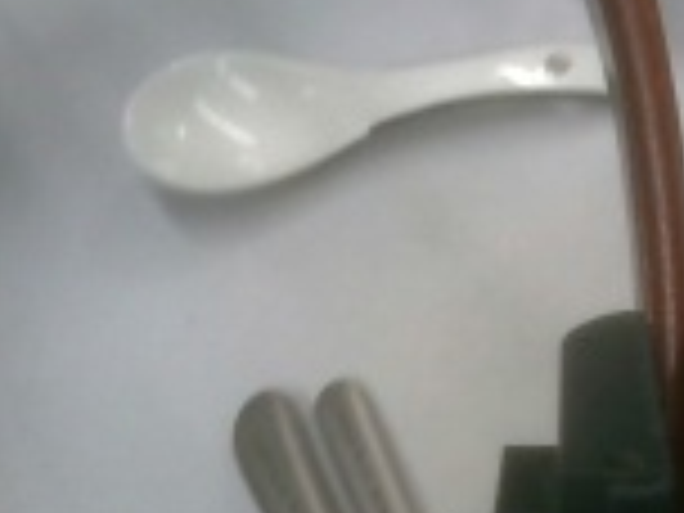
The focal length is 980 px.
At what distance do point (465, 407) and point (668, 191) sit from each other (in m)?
0.130

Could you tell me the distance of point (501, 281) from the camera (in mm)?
230

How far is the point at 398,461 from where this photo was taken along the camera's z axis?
0.729 feet

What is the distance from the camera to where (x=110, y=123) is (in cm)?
31.5

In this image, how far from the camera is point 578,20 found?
0.253m

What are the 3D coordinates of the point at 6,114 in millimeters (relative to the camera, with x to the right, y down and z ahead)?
(-99, -43, 337)

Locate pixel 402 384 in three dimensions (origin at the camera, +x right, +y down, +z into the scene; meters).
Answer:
(0.015, 0.030, 0.231)

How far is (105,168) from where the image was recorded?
307 millimetres

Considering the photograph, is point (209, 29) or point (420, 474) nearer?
point (420, 474)

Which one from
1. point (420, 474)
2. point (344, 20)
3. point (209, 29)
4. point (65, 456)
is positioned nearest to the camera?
point (420, 474)

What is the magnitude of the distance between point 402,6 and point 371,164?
50 mm

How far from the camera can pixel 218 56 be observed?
11.10 inches

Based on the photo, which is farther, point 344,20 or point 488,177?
point 344,20

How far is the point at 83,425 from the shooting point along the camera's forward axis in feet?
0.885

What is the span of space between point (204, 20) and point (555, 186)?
0.133m

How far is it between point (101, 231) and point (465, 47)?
0.114m

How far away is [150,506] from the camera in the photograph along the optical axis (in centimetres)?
24.9

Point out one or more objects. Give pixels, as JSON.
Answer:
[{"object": "brown wooden spoon", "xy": [645, 123]}]
